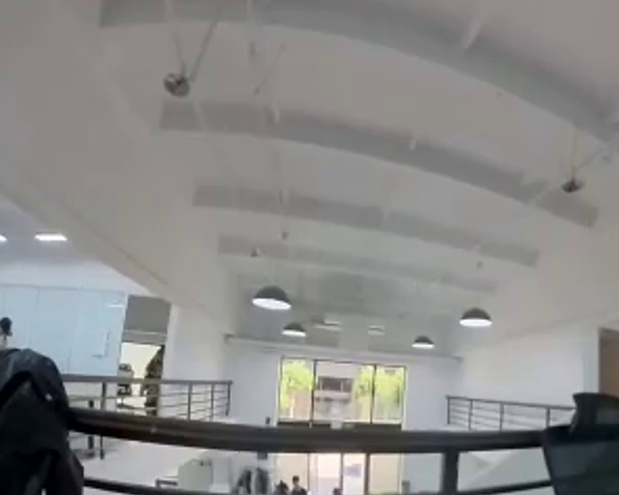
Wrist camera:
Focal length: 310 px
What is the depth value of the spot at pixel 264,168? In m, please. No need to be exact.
about 4.1 meters
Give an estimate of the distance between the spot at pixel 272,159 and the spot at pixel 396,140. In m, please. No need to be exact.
about 1.4 meters
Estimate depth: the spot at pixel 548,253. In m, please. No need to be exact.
about 4.0 meters
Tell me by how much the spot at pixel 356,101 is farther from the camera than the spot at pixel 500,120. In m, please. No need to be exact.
about 0.4 meters
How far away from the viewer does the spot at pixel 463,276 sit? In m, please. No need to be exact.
about 5.2 meters
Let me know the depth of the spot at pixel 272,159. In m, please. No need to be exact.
about 3.9 meters
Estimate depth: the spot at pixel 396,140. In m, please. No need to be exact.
about 3.3 meters
